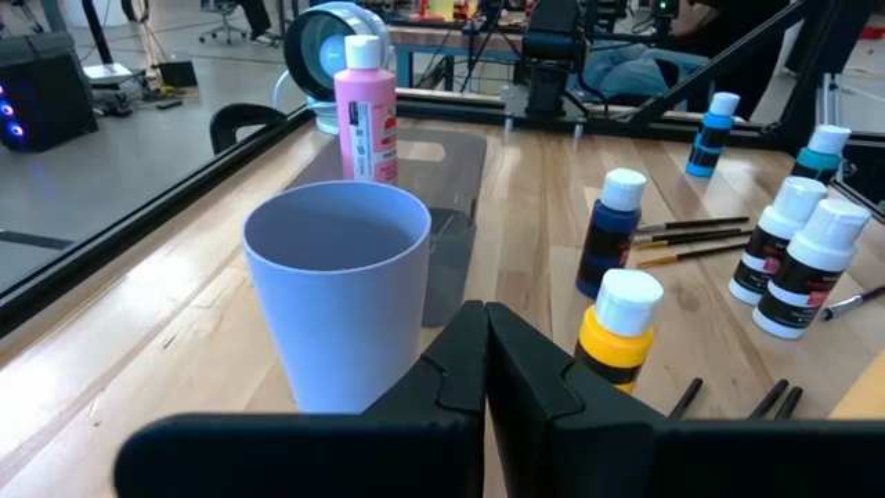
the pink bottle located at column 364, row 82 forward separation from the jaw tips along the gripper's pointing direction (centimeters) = 28
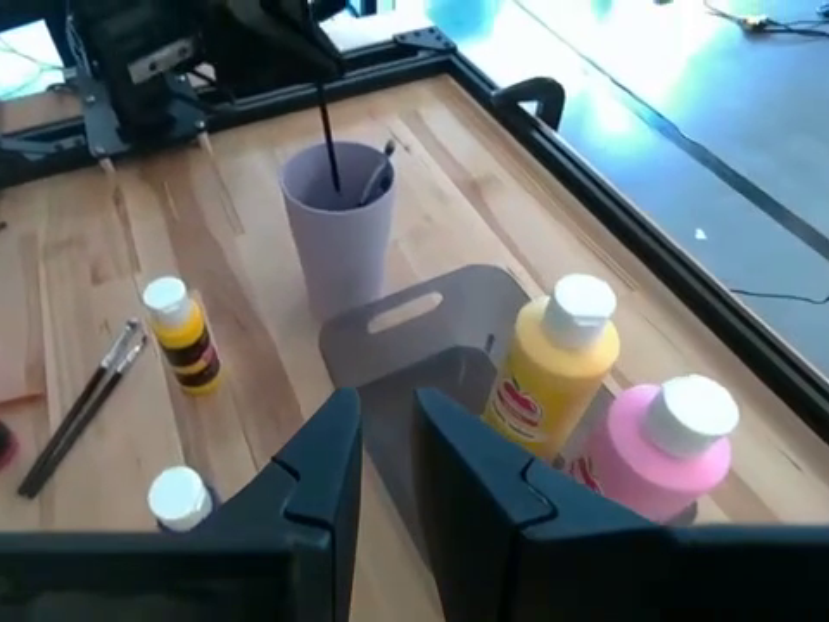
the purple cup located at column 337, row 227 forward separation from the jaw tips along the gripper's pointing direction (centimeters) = 25
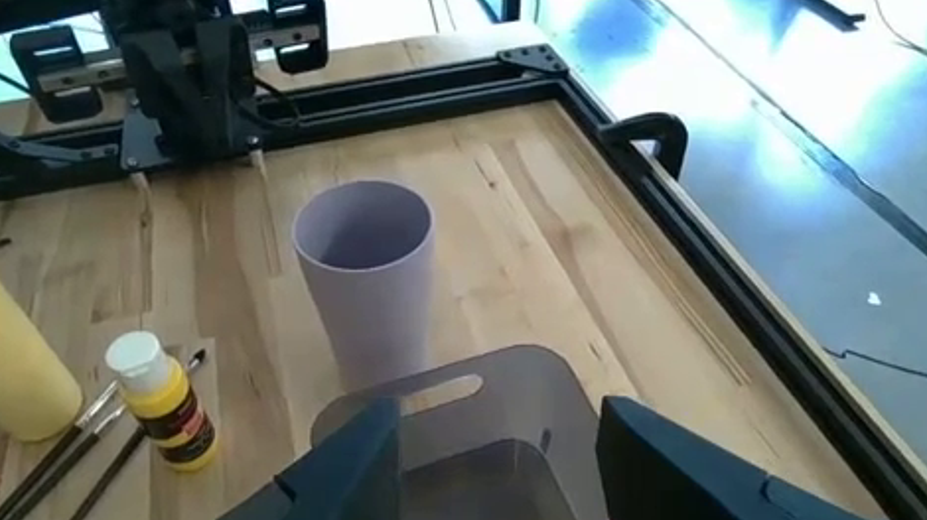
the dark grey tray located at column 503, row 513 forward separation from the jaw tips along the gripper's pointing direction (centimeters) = 21
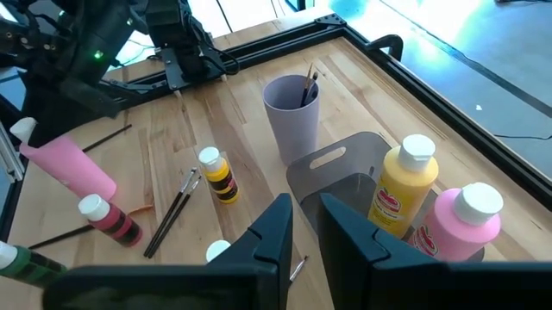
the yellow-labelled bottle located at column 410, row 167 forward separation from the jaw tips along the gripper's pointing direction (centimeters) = 13
